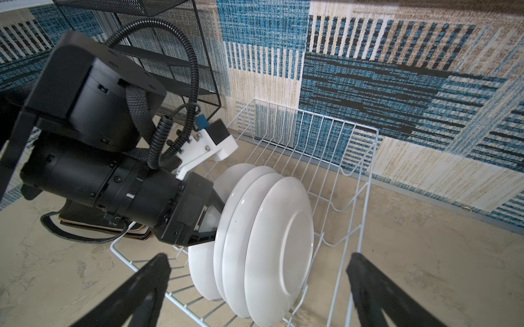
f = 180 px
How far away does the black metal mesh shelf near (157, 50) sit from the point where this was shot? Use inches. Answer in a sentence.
The depth is 23.2 inches.

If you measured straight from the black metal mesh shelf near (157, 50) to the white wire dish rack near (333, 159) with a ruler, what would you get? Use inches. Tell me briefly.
Straight line: 24.9 inches.

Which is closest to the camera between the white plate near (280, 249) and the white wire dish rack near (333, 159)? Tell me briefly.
the white plate

